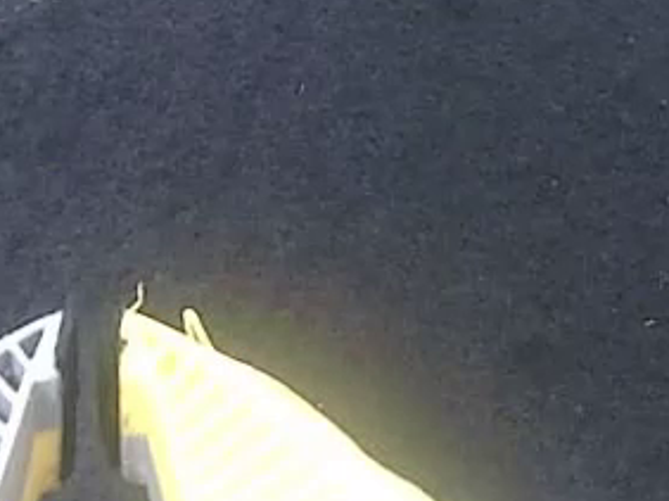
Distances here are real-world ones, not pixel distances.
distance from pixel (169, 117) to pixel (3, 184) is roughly 49 millimeters
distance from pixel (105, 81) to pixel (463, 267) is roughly 109 millimeters
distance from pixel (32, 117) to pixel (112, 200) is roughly 36 millimeters
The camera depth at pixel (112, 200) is 271 millimeters.
